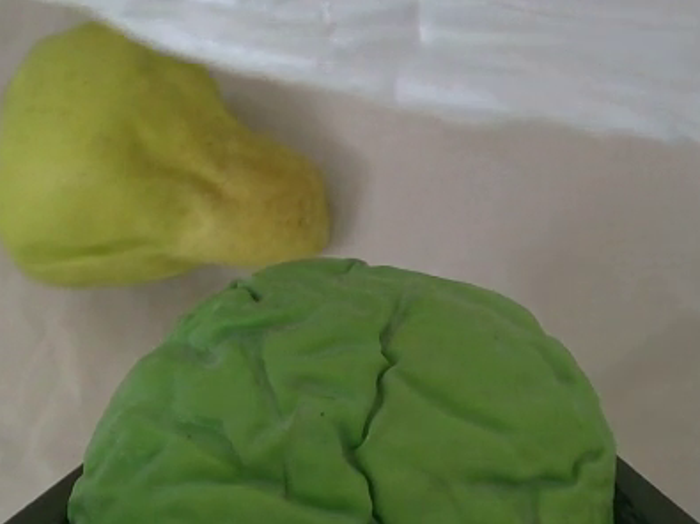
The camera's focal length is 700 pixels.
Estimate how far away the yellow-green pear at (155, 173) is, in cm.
17.1
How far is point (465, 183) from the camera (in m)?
0.176
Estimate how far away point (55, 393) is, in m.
0.231
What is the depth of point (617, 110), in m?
0.161
